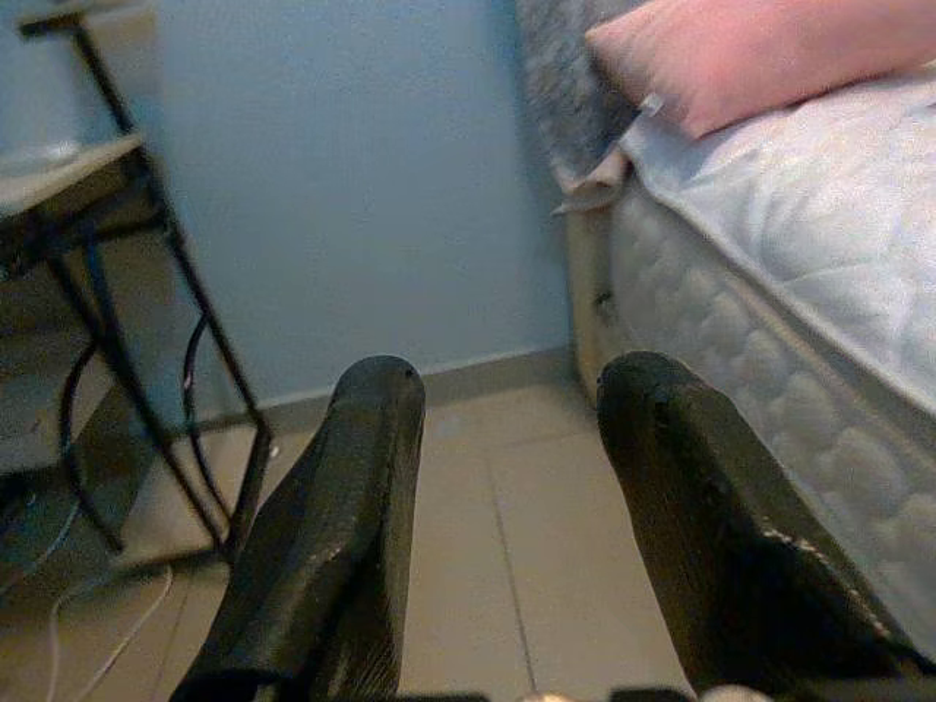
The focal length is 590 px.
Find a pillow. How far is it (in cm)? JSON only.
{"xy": [704, 62], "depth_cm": 72.4}
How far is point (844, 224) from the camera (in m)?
0.51
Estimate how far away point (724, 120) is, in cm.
73.7
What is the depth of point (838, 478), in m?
0.44
